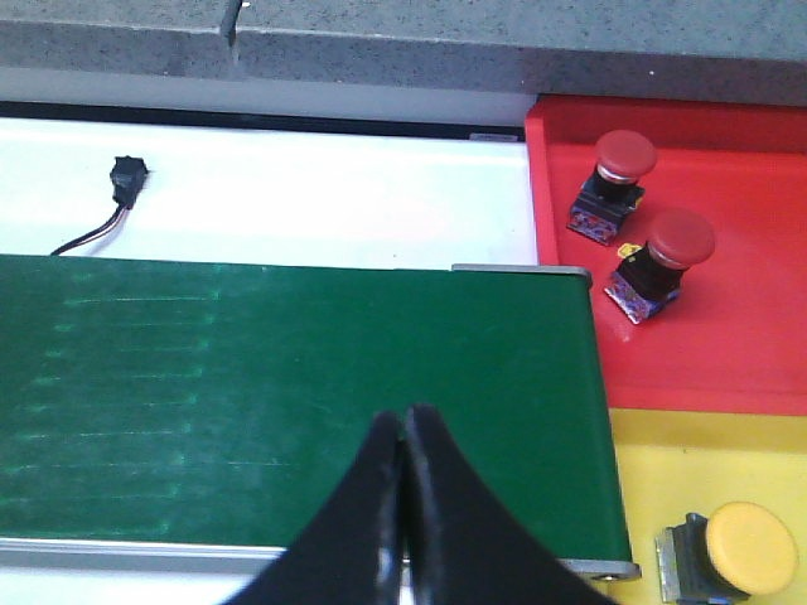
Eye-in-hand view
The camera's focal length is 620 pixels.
### Which side of centre, left or right, is the only one the part of the yellow tray at (685, 460) is absent from?
left

### Would it be correct to say the red button at (626, 154) sits farther from the lens than the smooth yellow plastic button at (752, 547)?
yes

### If the lens is focused on the smooth yellow plastic button at (752, 547), should I tell the photographer to turn the focus nearer or farther to sharpen the red button at (626, 154)?
farther

### Cropping slivers off the image's upper edge, which object is lost sooner, the smooth yellow plastic button at (752, 547) or the red button at (626, 154)?
the red button

